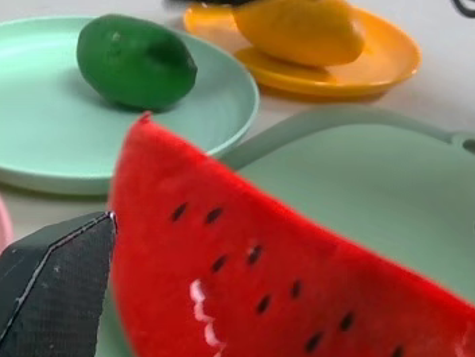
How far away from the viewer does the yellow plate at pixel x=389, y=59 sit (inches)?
It's about 16.9 inches away.
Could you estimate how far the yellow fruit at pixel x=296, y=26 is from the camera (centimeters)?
36.9 centimeters from the camera.
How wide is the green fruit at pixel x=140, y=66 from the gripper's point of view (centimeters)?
About 5.1 centimeters, judging by the image.
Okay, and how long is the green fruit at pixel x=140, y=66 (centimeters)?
Around 7.3 centimeters, longest side.
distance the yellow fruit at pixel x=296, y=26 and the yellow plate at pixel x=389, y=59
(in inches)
Approximately 4.0 inches.
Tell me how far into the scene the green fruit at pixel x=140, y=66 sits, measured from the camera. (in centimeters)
Its depth is about 30.5 centimeters.
